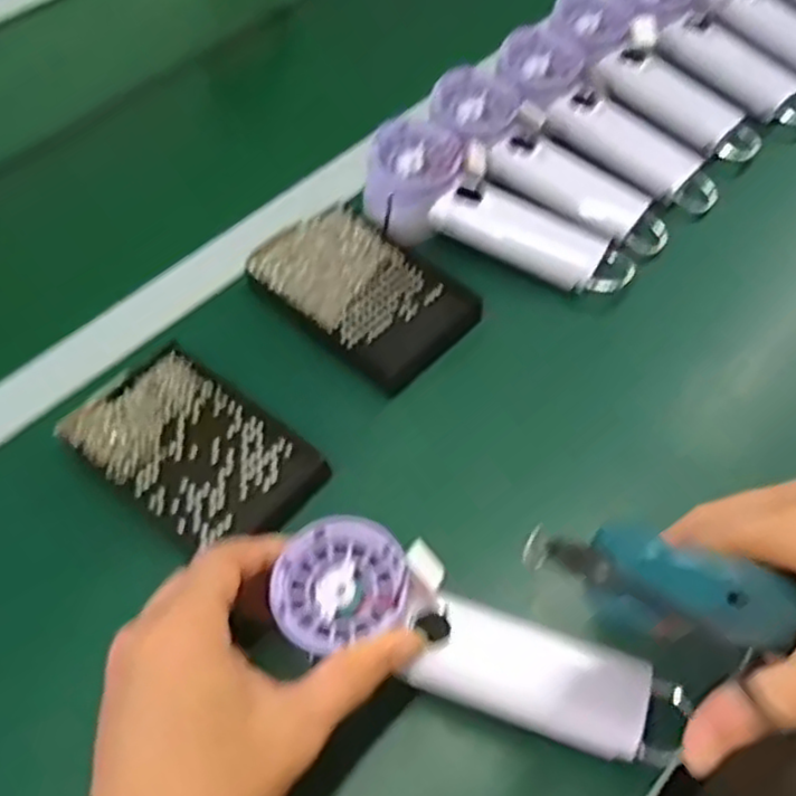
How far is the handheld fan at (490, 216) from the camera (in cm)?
54.4
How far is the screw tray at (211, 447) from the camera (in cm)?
45.5
